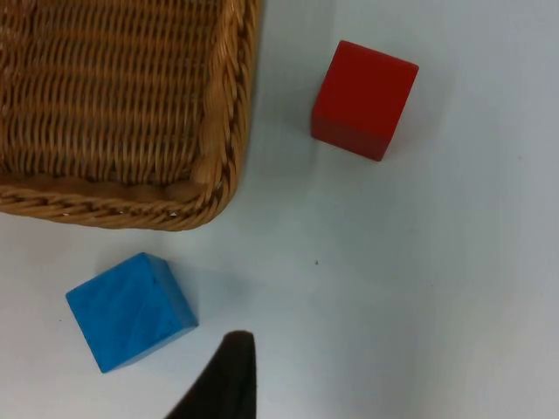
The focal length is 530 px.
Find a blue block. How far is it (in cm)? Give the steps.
Location: (131, 309)
Edges: (109, 270), (151, 349)
Span in pixels = √((151 − 109)² + (349 − 270)²) = 89 px
True span ≈ 5.0 cm
Distance from the camera = focal length × true span / span in pixels = 530 × 5.0 / 89 = 29.8 cm
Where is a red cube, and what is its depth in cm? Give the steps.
Location: (368, 83)
Edges: (343, 148), (379, 52)
Span in pixels = √((379 − 343)² + (148 − 52)²) = 103 px
True span ≈ 6.1 cm
Distance from the camera = focal length × true span / span in pixels = 530 × 6.1 / 103 = 31.4 cm
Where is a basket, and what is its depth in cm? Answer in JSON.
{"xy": [125, 115], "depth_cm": 34.6}
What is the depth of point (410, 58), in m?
0.360
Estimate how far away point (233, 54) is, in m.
0.300
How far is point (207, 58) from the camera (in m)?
0.353
